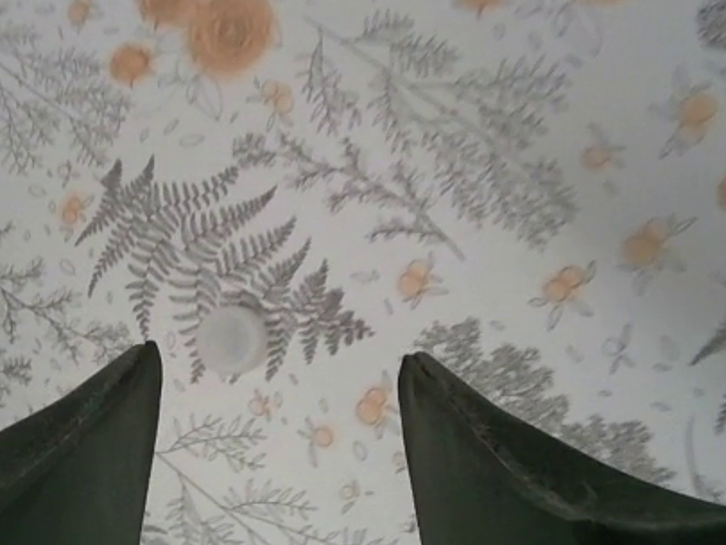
> What's the approach distance from the fingertips to the small white cap @ (233, 332)?
113 mm
> The small white cap @ (233, 332) sits on which side of the fingers, left or right?
left
